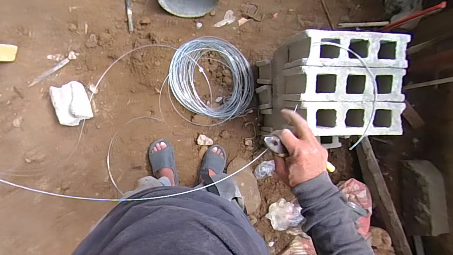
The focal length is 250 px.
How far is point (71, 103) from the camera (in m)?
1.207
